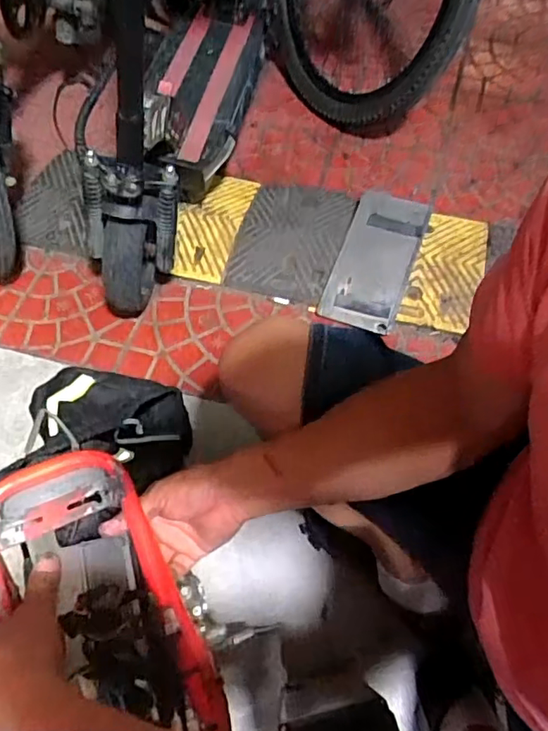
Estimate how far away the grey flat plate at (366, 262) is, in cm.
111.6
